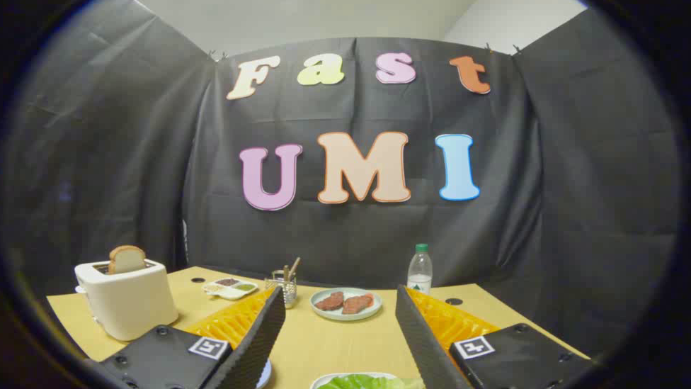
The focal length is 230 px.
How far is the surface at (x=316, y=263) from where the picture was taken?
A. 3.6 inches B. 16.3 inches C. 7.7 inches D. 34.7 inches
D.

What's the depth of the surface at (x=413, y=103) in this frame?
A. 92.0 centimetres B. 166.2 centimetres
A.

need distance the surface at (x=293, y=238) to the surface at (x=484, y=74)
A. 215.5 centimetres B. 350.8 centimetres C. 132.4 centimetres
C.

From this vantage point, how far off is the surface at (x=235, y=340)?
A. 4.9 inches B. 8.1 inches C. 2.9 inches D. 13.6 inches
C.

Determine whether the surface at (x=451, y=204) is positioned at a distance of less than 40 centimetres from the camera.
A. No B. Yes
A.

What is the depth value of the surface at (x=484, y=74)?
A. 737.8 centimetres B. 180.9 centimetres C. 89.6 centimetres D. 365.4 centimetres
C.

